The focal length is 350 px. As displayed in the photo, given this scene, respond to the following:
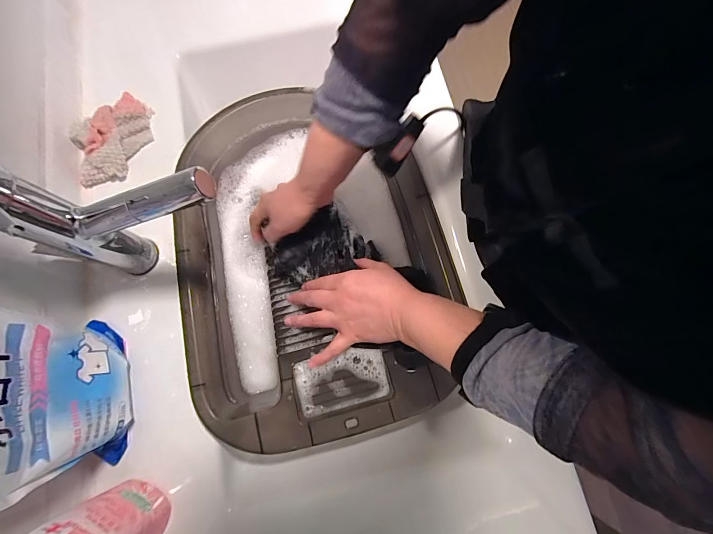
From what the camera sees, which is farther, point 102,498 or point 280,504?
point 280,504

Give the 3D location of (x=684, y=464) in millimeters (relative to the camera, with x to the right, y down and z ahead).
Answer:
(173, 104, 182)

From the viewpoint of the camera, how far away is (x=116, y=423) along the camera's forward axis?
35.3cm

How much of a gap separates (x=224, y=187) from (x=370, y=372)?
1.147 feet

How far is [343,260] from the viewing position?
17.54 inches

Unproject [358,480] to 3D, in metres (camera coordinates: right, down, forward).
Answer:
(0.002, 0.237, 0.385)

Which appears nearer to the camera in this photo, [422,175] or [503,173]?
[503,173]

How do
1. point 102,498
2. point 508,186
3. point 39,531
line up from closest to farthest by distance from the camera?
point 508,186, point 39,531, point 102,498

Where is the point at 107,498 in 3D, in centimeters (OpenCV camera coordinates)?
(-23.4, 21.8, 32.6)

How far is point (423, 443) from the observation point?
400mm

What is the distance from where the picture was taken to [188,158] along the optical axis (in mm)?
481

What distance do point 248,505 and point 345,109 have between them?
423mm

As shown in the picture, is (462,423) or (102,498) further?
(462,423)

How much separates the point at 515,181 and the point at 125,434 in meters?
0.457

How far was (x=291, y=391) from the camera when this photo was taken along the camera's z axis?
396 mm

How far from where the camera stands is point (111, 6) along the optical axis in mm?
573

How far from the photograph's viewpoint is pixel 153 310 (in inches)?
16.46

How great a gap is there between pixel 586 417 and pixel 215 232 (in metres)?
0.475

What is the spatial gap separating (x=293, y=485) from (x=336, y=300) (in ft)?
0.697

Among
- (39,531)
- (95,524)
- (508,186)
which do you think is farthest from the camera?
(95,524)

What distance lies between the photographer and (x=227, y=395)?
0.423m

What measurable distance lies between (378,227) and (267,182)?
0.657ft

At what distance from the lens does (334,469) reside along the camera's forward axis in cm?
39.6
